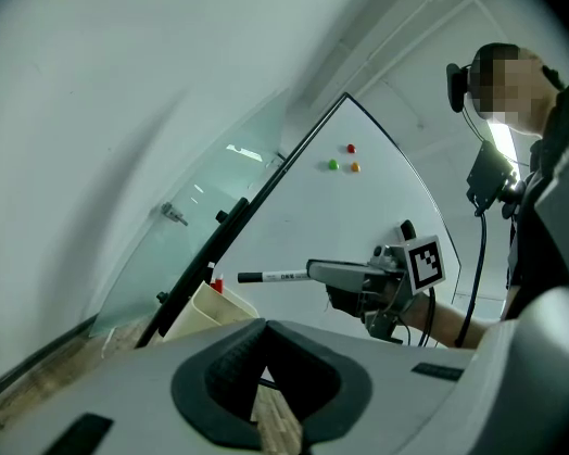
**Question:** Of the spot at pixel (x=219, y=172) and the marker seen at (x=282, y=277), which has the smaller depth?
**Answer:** The marker seen at (x=282, y=277) is nearer the lens.

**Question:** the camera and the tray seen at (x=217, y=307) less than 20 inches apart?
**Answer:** yes

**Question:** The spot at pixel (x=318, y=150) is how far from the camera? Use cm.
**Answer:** Its depth is about 40.1 centimeters.

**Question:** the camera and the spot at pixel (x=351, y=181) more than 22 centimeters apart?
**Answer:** yes

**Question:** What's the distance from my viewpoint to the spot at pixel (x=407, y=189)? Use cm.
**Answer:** 51.0 centimeters from the camera.

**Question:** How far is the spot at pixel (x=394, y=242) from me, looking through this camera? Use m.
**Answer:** I'd estimate 0.453 meters.

